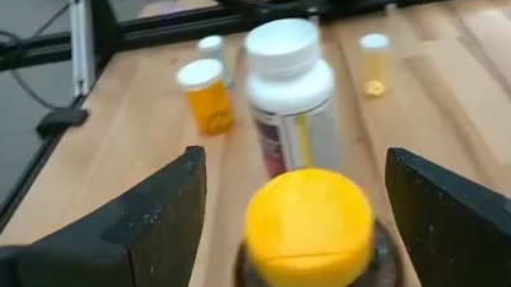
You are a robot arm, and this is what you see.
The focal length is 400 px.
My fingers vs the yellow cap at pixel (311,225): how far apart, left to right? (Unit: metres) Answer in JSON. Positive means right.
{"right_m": 0.006}
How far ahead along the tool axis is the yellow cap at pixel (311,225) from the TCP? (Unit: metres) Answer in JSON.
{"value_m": 0.020}
